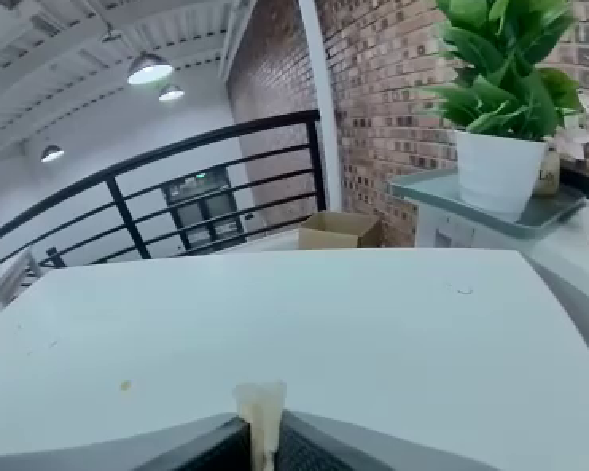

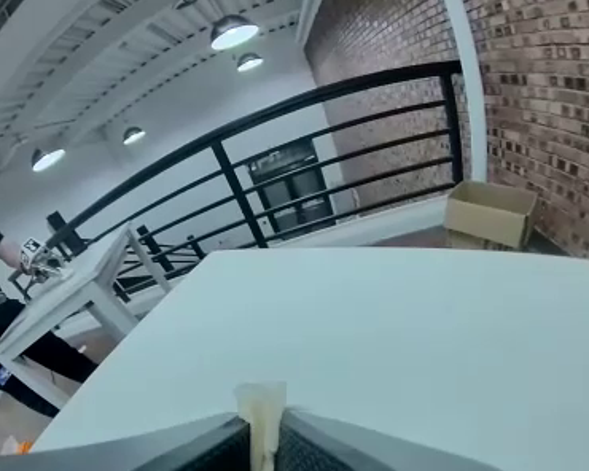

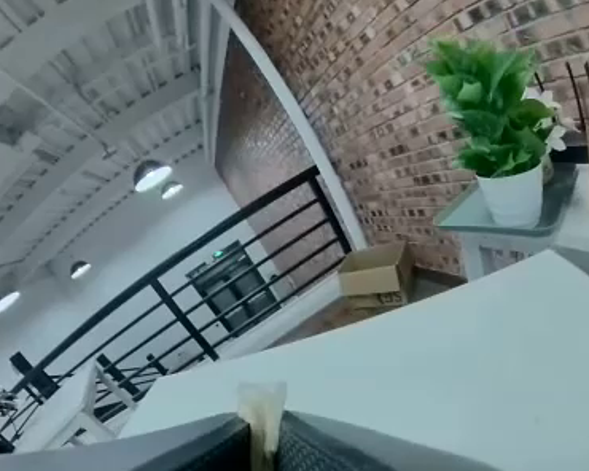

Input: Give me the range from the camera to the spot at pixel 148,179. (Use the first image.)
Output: Close to 518.4 centimeters.
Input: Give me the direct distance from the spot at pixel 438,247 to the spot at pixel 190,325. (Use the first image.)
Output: My estimate is 41.7 centimeters.
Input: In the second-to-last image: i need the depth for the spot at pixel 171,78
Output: 468.9 centimeters.
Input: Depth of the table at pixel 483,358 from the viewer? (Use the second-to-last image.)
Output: Around 9.2 centimeters.
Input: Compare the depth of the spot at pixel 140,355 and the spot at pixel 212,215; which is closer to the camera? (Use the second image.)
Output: The spot at pixel 140,355 is closer to the camera.
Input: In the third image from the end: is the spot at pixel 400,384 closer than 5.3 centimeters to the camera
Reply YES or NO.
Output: NO
